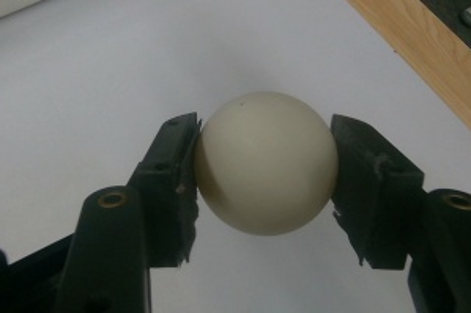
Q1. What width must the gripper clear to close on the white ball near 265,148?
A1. 3.7 cm

